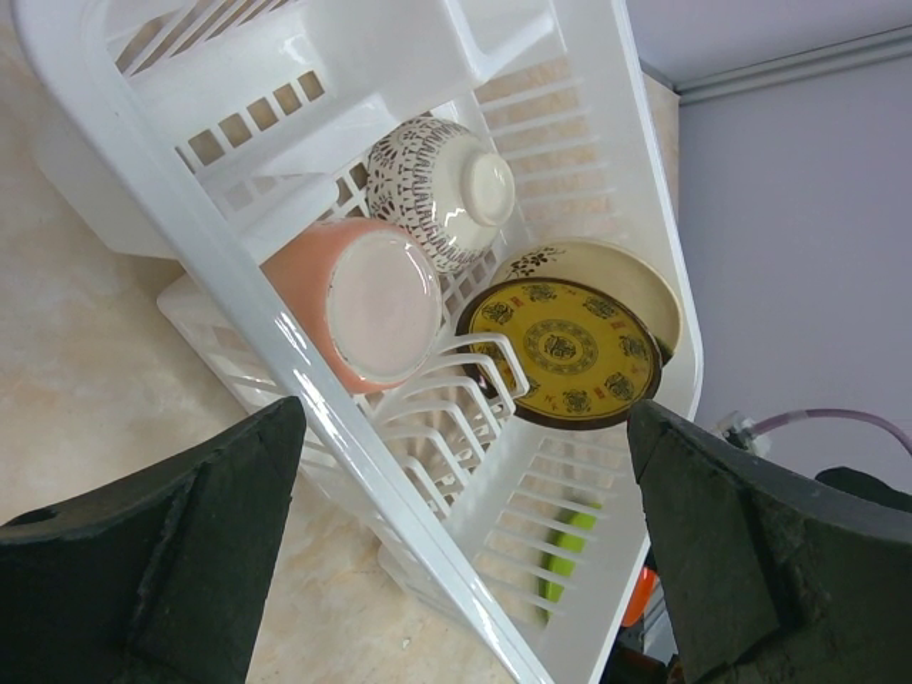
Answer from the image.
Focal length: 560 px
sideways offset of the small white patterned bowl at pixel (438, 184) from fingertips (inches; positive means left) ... 0.7
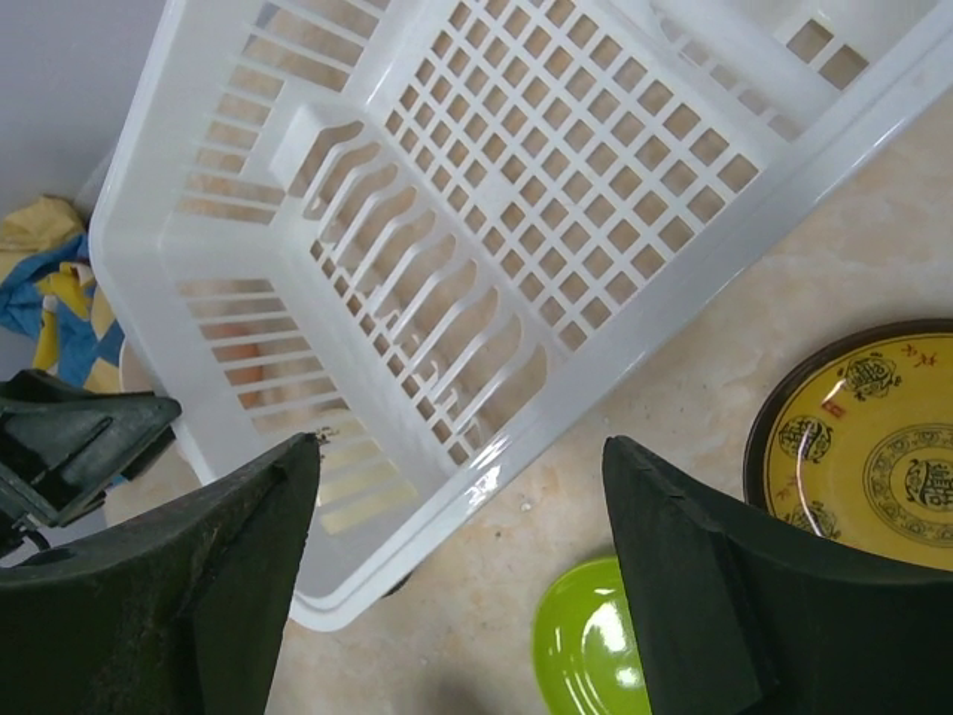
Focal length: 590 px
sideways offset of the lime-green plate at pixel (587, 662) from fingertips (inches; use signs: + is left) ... -2.9
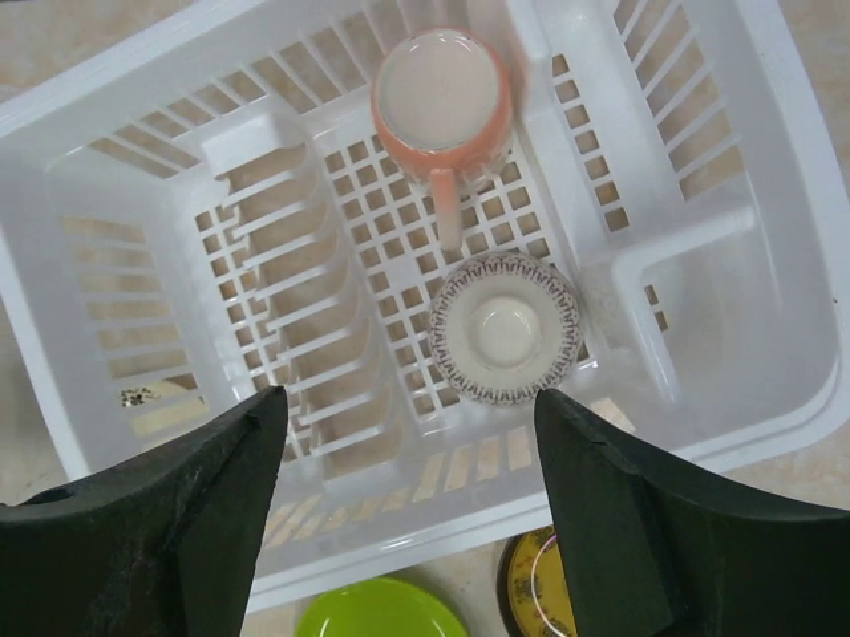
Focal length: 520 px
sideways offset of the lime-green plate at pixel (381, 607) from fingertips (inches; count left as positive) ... 1.2
